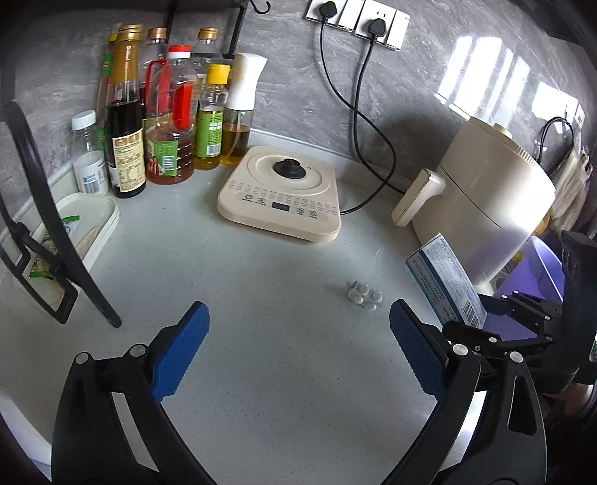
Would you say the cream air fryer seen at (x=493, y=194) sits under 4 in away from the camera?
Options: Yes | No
No
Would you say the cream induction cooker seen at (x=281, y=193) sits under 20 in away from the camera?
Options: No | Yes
Yes
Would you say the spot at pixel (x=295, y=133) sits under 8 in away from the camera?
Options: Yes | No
No
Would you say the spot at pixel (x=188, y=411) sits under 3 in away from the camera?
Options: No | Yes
No
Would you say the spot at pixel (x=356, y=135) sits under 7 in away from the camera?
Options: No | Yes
No
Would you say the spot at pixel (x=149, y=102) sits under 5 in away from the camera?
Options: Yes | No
No
